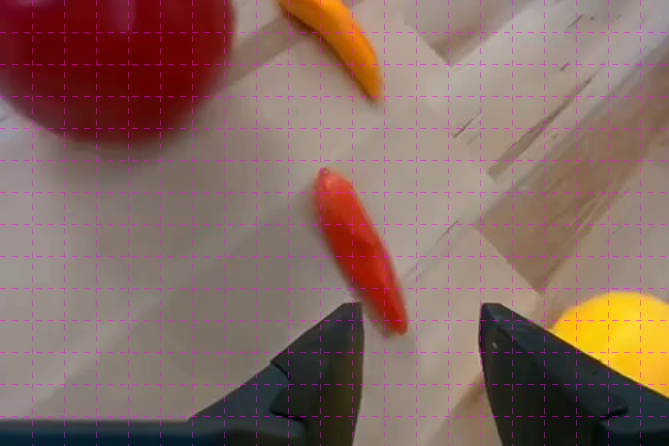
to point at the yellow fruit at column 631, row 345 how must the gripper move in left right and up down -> Move the gripper 6.3 centimeters right and 2.0 centimeters down.
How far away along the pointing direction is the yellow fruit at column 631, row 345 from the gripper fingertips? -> Approximately 2.4 centimeters.
